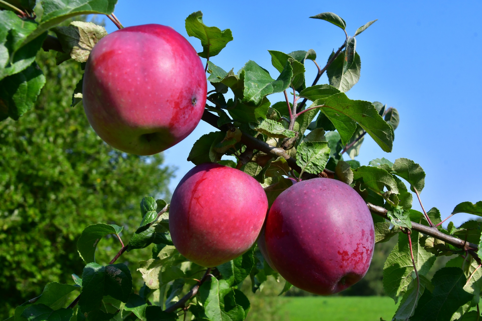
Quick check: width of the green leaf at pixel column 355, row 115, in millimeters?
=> Close to 35 mm.
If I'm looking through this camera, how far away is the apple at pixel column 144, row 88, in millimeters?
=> It's about 270 mm away.
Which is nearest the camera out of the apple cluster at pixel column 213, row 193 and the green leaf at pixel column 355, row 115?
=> Should be the apple cluster.
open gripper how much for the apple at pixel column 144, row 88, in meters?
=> Close to 0.073 m.
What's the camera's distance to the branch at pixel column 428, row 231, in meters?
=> Somewhere near 0.357 m.
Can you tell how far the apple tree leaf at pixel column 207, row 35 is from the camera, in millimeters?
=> 327 mm or so.
